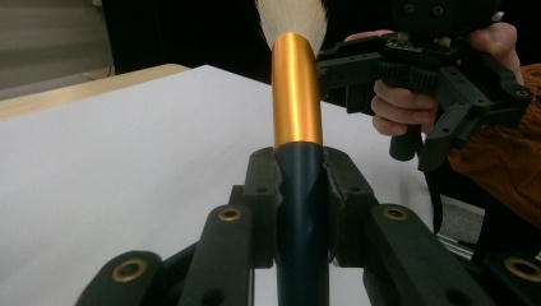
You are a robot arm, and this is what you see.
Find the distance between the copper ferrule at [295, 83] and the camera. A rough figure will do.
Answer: Maybe 9 cm.
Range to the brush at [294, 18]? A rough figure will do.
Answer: About 10 cm.
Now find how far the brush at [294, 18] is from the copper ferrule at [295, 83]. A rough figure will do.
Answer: Straight line: 3 cm.
